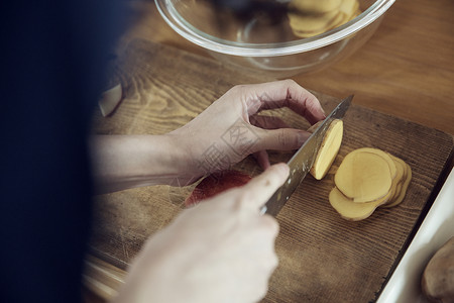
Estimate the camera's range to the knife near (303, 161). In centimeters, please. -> ~70.5 centimeters.
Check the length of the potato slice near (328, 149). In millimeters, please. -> ~66 millimeters.
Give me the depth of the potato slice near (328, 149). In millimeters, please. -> ~750 millimeters.
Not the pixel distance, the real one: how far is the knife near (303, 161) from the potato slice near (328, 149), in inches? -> ~2.2 inches.
